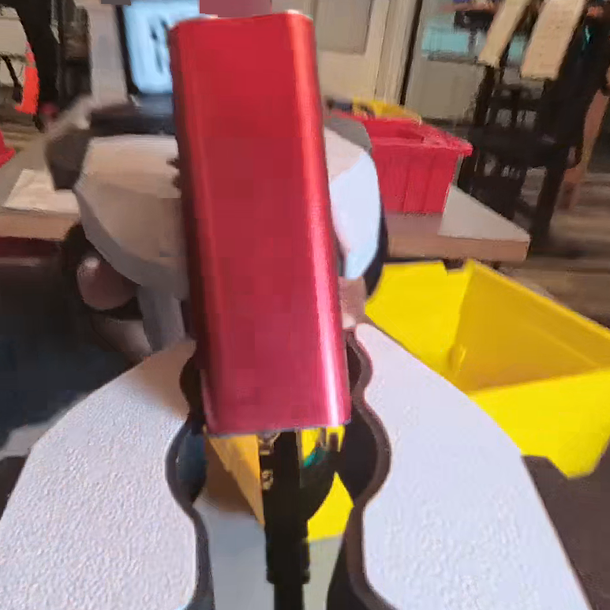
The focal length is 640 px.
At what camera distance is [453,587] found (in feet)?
0.23

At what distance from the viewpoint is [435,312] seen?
2.026 ft

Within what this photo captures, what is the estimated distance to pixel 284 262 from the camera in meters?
0.10

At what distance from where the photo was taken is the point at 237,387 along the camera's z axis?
0.10 meters

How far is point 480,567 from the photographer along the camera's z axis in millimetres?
74

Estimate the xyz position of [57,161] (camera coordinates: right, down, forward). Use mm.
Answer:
(-67, -37, 175)

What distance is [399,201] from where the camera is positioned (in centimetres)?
97.5

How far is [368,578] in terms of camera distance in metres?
0.07

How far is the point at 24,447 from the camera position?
442 mm

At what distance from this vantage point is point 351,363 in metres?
0.12
